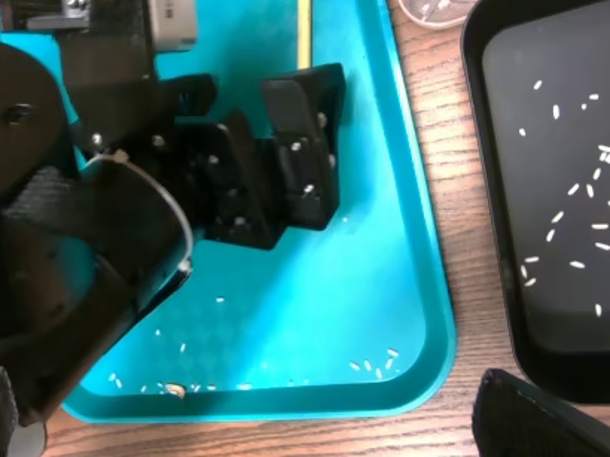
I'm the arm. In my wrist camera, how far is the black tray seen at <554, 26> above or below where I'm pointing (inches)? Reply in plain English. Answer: Jog 2.3 in up.
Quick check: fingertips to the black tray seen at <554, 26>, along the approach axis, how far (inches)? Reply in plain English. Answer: Still 7.0 in.
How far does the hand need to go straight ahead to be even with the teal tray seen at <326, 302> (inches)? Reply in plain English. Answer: Approx. 6.7 in.
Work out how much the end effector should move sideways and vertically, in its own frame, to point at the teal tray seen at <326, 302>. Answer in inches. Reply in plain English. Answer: The gripper should go 2.0 in right and 3.8 in down.
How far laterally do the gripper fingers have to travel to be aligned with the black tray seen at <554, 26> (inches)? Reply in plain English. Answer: 5.9 in right, approximately.
